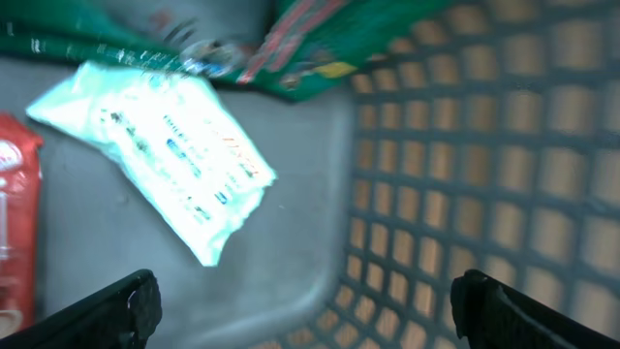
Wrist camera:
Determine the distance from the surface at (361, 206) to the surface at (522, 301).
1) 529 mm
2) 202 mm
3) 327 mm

2

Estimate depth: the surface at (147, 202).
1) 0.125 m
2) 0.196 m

2

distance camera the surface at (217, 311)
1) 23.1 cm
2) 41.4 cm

1

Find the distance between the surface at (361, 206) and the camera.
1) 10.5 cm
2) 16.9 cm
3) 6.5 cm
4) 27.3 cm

4

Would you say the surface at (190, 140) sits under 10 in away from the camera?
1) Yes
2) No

1

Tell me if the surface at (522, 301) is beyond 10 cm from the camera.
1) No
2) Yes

1

